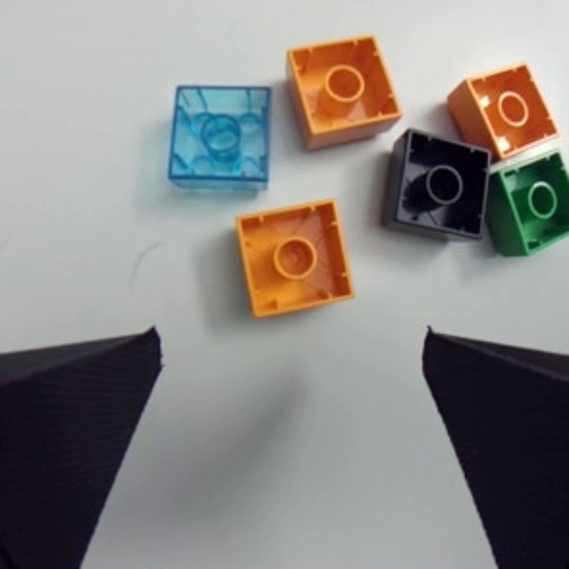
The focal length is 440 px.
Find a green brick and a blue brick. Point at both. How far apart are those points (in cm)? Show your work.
Green brick: at (537, 205), depth: about 14.7 cm
Blue brick: at (220, 135), depth: about 13.7 cm
Offset in the image plane: about 11.7 cm
Depth offset = 14.7 - 13.7 = 1.0 cm
Total distance = sqrt(offset in the image plane^2 + depth offset^2) = sqrt(11.7^2 + 1.0^2) = 11.7 cm
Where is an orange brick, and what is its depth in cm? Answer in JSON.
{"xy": [294, 257], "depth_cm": 13.8}
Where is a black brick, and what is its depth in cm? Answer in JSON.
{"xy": [440, 184], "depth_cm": 14.5}
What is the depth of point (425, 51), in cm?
16.3
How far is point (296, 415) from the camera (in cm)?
15.0
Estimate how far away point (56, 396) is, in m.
0.06
